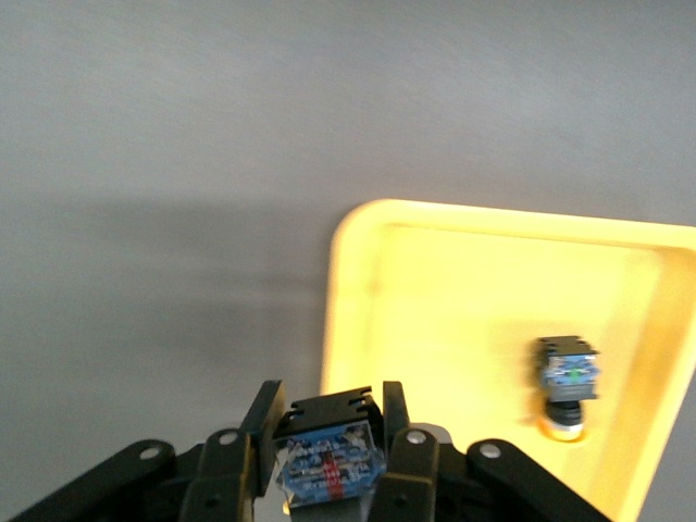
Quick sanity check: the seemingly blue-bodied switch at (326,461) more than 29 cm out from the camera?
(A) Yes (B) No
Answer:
B
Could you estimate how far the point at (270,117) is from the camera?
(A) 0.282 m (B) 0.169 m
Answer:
A
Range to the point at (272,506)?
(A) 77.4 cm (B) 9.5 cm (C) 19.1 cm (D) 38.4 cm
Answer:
D
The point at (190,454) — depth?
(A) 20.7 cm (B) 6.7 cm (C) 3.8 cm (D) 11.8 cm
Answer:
D
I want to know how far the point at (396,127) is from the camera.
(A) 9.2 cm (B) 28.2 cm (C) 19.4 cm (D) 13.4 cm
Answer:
B
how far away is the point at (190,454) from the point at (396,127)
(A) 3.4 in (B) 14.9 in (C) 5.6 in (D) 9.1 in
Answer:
D
